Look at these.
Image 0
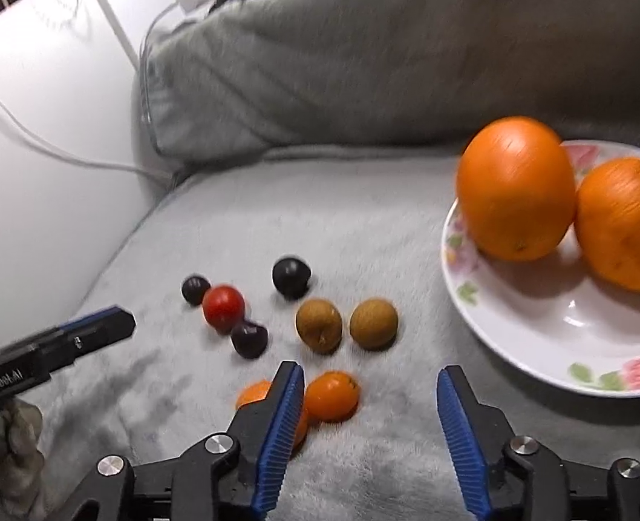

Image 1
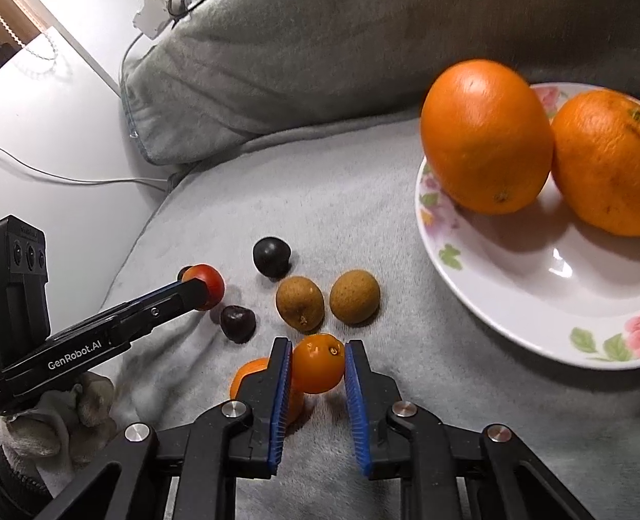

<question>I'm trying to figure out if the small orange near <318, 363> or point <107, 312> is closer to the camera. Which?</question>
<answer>the small orange near <318, 363></answer>
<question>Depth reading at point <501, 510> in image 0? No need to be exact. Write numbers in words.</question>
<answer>two inches</answer>
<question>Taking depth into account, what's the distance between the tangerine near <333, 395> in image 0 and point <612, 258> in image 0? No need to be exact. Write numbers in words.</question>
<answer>six inches</answer>
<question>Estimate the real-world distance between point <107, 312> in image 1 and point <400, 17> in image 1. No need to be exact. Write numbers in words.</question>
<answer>eleven inches</answer>
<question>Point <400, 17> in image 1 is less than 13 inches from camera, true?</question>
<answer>yes</answer>
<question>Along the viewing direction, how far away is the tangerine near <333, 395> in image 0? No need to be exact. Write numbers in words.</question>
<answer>seven inches</answer>
